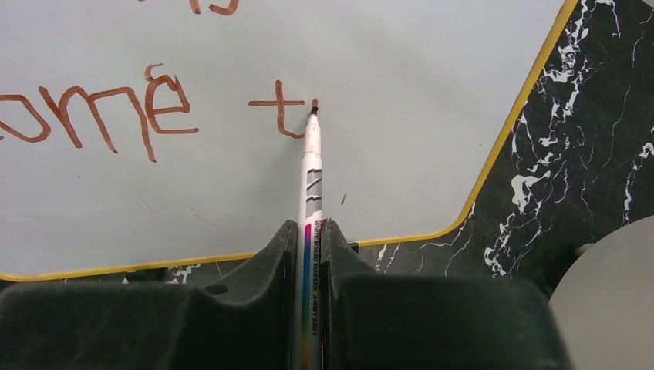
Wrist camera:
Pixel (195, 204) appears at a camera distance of 8 inches.
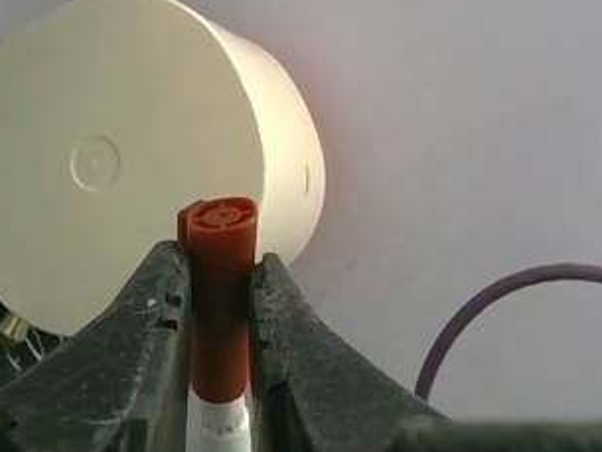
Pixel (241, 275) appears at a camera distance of 6 inches.
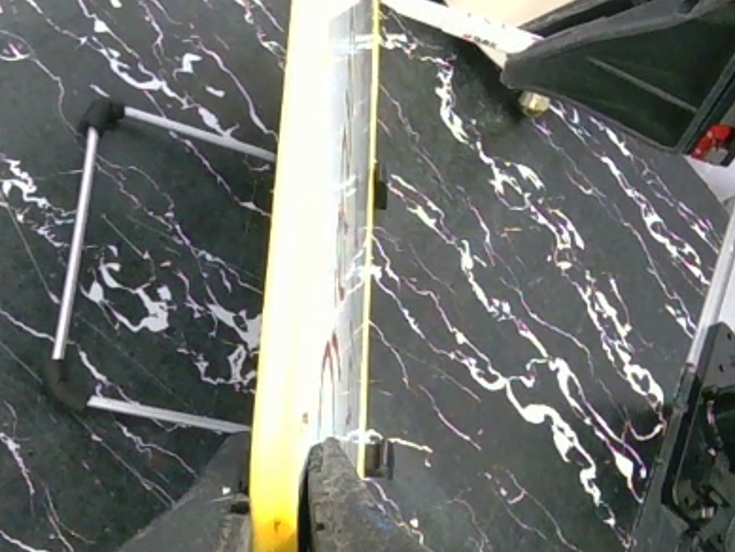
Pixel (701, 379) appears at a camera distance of 25 inches.
